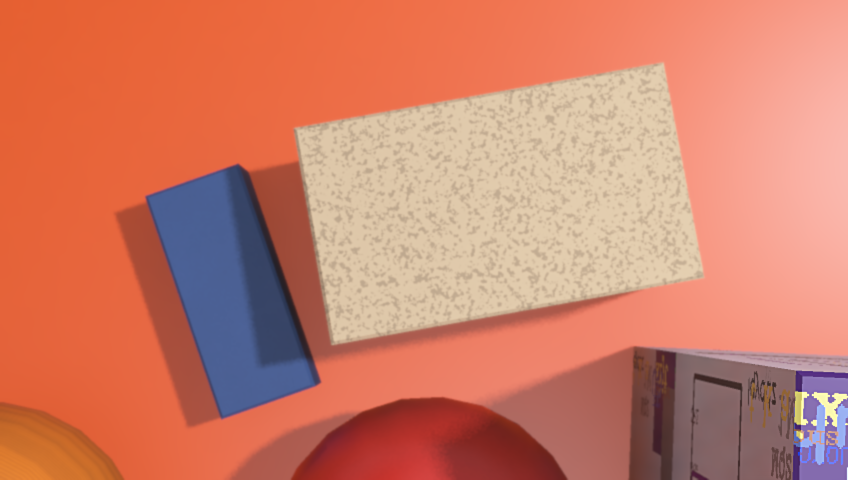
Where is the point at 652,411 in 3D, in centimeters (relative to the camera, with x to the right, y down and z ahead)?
(5.5, 4.2, 33.0)

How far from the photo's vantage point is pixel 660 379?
12.65 inches

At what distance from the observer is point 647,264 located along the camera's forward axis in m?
0.307

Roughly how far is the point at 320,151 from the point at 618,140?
6.8 centimetres

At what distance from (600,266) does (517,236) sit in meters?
0.020

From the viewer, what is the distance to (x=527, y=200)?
308 mm

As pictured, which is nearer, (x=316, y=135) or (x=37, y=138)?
(x=316, y=135)

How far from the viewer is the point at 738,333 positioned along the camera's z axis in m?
0.366

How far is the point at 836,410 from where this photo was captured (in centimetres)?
20.4

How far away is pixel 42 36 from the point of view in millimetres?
370

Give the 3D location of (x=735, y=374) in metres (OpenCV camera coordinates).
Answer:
(0.056, 0.024, 0.245)

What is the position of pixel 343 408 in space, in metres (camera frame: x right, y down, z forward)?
(-0.022, 0.045, 0.365)

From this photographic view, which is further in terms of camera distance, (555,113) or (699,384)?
(555,113)

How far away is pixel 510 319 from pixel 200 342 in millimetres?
83

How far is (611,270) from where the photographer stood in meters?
0.307

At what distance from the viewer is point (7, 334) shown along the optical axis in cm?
36.6

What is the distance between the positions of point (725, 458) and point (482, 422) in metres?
0.077

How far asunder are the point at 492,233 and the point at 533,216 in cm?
1.0

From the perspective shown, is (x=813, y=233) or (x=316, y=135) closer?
(x=316, y=135)

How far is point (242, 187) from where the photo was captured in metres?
0.346

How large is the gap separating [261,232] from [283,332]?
26 millimetres

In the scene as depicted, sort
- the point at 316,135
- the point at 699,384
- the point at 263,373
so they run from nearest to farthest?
the point at 699,384, the point at 316,135, the point at 263,373

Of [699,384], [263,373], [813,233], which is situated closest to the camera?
[699,384]
